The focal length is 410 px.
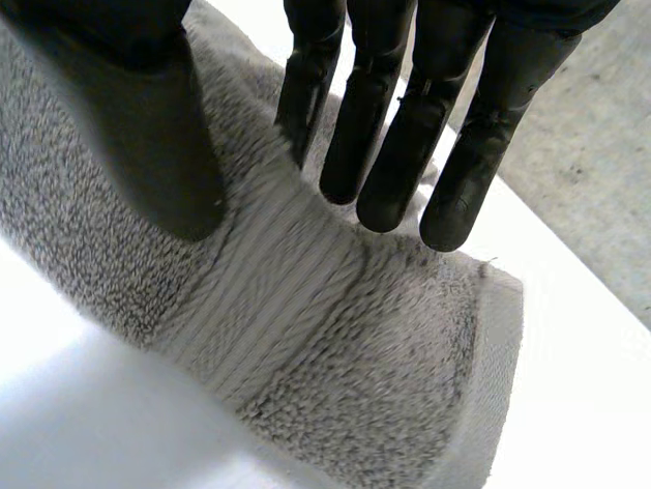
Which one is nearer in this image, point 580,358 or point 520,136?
point 580,358

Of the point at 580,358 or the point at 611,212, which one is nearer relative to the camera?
the point at 580,358

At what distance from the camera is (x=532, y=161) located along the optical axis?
57.8cm

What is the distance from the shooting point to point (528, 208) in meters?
0.586

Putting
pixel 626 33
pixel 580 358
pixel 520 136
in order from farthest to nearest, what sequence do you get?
1. pixel 520 136
2. pixel 626 33
3. pixel 580 358

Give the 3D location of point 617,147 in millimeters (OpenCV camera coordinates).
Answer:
(370, -123, 516)

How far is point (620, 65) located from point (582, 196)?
163 mm

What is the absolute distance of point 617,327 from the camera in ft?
1.573

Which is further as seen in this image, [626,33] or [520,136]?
[520,136]

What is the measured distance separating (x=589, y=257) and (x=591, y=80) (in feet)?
0.759

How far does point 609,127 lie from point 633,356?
281 mm

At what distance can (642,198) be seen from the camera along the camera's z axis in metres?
0.511

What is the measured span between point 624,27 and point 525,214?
24.7cm

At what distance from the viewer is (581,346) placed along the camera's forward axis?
38.3cm

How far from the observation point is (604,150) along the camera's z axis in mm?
524

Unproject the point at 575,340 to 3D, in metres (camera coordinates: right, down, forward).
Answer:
(0.237, 0.091, 0.387)

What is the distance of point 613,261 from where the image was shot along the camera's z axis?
54.2 cm

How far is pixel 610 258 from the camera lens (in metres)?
0.544

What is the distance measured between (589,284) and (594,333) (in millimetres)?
119

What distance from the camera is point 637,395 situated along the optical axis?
14.25 inches

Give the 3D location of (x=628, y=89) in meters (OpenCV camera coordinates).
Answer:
(0.371, -0.189, 0.498)

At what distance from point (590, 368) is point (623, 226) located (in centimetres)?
26.6

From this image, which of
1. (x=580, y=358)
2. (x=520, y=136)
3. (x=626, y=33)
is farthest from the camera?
(x=520, y=136)
